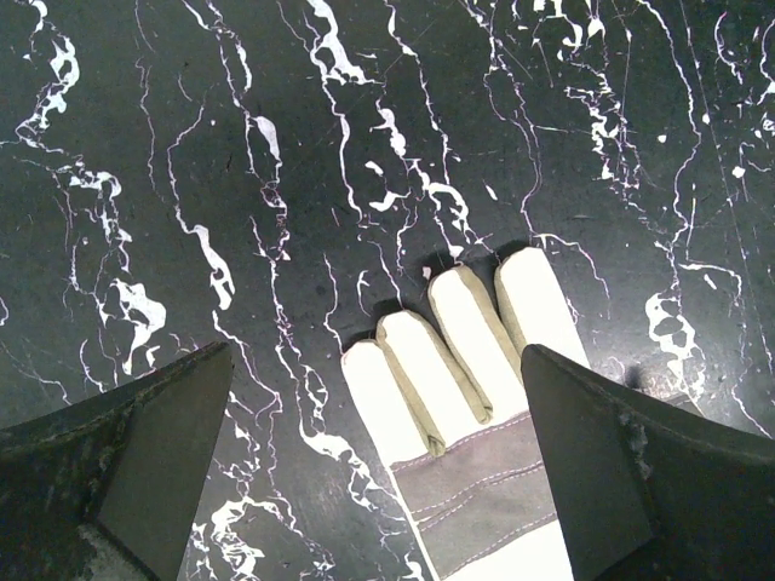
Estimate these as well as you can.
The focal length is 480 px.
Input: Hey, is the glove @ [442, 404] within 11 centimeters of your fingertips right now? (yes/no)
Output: No
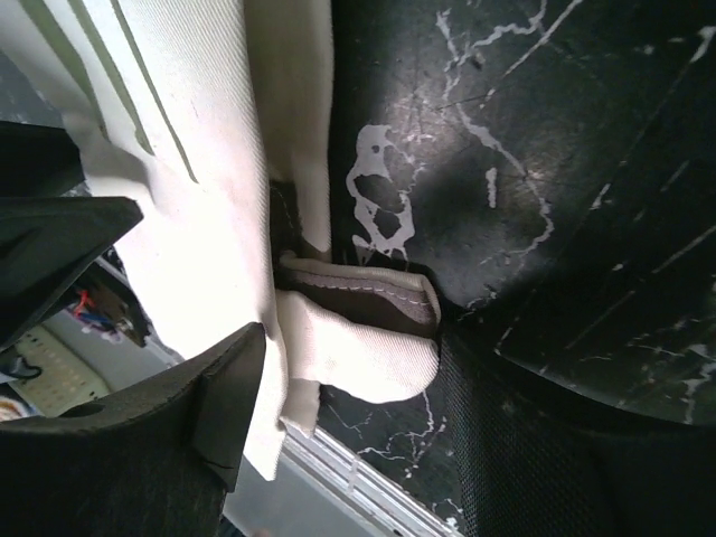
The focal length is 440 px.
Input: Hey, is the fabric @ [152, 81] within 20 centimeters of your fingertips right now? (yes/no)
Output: Yes
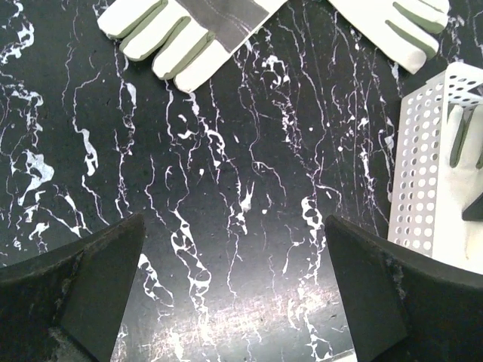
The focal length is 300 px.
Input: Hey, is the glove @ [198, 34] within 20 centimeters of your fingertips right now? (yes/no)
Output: No
